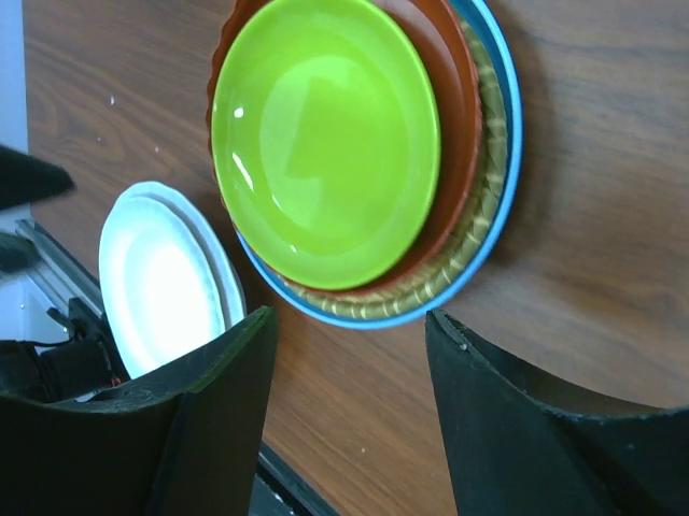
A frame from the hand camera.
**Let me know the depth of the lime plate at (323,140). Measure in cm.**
Around 22.8 cm

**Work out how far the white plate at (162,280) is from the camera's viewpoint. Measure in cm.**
Around 35.4 cm

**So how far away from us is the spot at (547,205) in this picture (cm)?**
Around 19.8 cm

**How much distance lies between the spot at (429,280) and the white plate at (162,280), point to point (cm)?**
Around 24.5 cm

